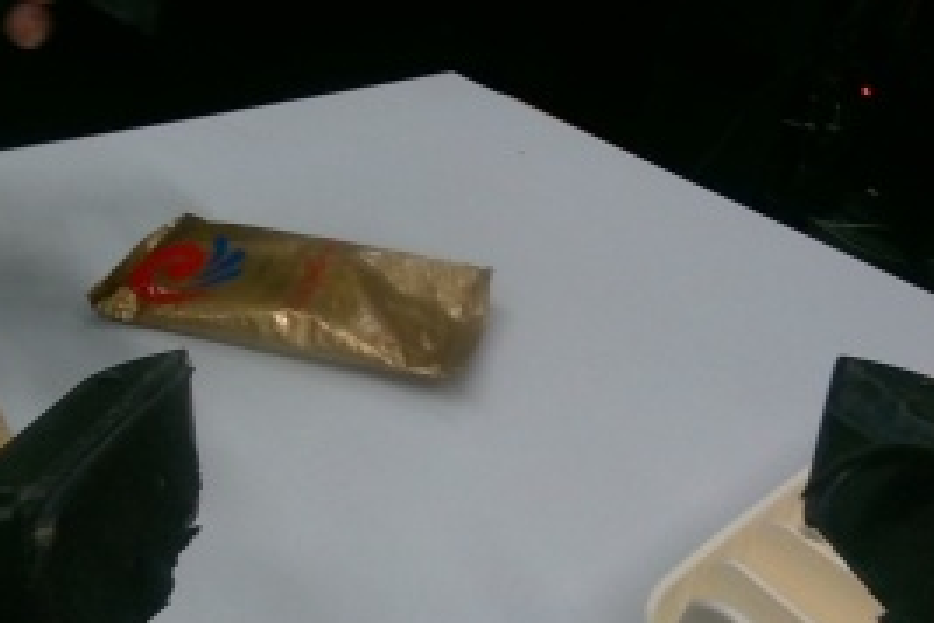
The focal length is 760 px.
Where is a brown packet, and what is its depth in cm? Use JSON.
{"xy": [264, 288], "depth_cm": 39.2}
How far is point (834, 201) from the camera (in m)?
1.989
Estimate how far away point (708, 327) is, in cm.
43.3
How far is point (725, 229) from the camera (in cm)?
53.4
